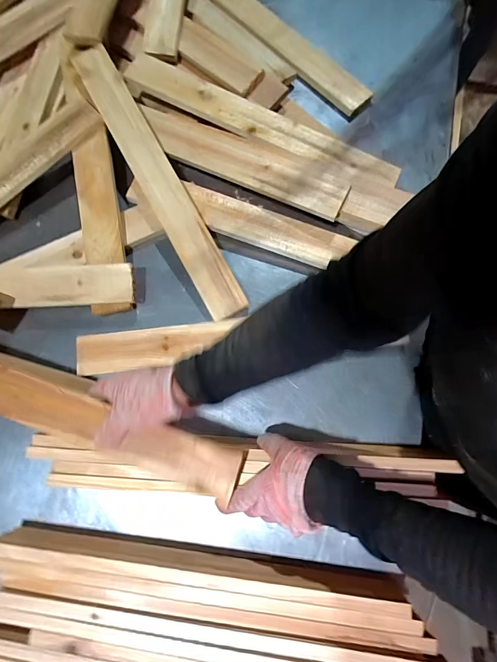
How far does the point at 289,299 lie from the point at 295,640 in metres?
0.375

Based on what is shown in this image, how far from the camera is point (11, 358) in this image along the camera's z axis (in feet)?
1.618

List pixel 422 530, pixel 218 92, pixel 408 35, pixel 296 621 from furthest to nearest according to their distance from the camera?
pixel 408 35 → pixel 218 92 → pixel 296 621 → pixel 422 530

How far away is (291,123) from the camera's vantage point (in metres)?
0.572

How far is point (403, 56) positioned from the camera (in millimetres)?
782

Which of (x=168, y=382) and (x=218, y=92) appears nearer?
(x=168, y=382)

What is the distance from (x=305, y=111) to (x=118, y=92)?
1.049ft

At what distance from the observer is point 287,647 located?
37.6cm

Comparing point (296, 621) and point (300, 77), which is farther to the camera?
point (300, 77)

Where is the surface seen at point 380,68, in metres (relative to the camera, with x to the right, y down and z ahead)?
(0.301, -0.601, 0.781)

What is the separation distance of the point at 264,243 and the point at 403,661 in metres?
0.548

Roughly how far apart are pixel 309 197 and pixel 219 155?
162 millimetres

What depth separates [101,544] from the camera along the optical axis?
437mm

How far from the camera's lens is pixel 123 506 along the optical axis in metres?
0.474

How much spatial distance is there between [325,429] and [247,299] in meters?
0.224

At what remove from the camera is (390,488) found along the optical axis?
1.352ft

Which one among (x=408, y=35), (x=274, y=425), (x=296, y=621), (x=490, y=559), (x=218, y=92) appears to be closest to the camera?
(x=490, y=559)

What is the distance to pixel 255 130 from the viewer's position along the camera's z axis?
0.566 metres

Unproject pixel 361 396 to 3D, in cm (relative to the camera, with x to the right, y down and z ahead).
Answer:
(16.9, 9.8, 51.1)

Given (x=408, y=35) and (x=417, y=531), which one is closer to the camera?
(x=417, y=531)

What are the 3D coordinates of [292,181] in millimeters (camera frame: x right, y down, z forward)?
(68, -231, 525)

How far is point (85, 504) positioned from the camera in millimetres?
469

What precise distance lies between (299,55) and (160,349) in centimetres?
62.0
